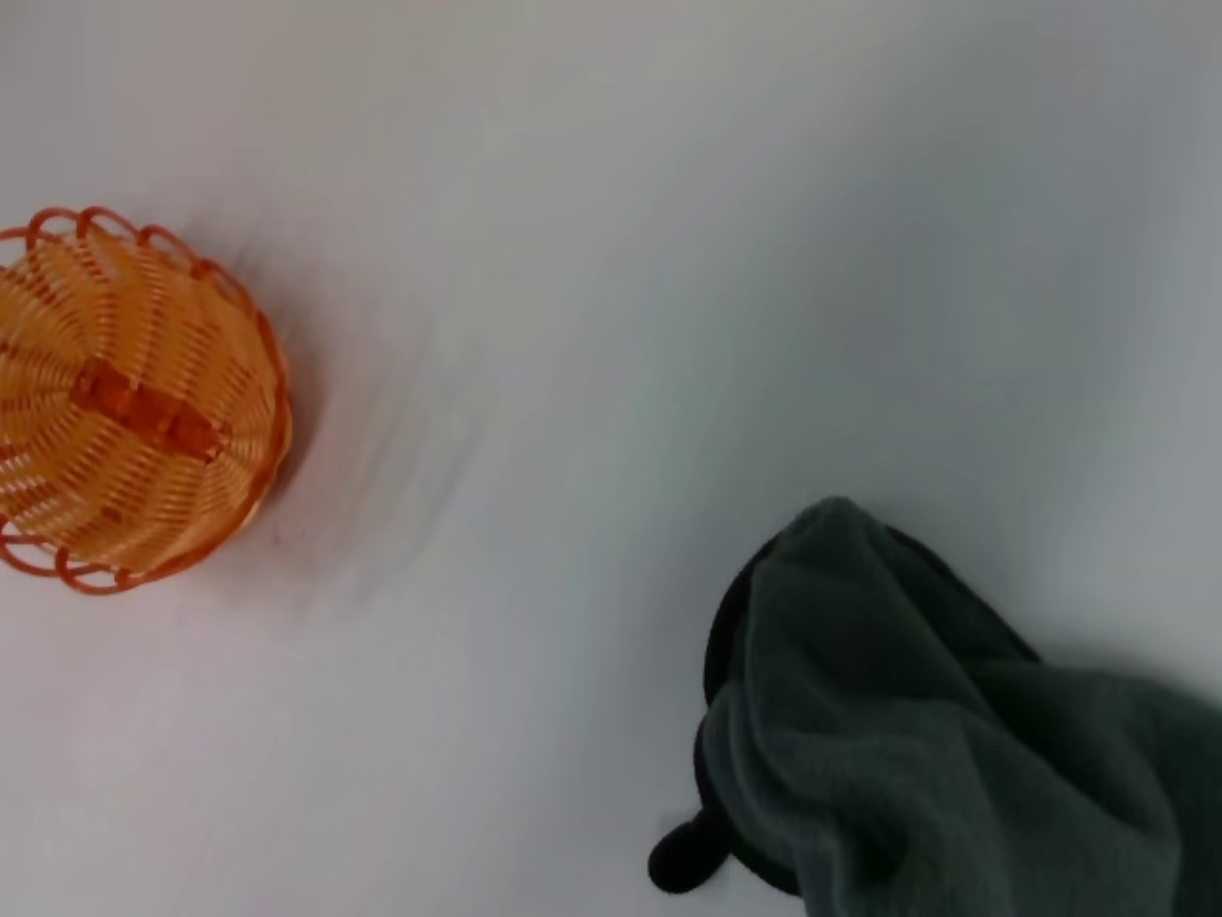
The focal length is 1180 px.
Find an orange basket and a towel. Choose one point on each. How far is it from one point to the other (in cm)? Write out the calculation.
Orange basket: pixel (146, 425), depth ≈ 42.1 cm
Towel: pixel (898, 765), depth ≈ 31.3 cm
Difference across the image ≈ 25.3 cm
Depth difference = 42.1 - 31.3 = 10.8 cm
Total distance = √(difference across the image² + depth difference²) = √(25.3² + 10.8²) = 27.5 cm
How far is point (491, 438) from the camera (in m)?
0.41
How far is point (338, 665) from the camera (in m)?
0.42
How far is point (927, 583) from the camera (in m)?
0.36
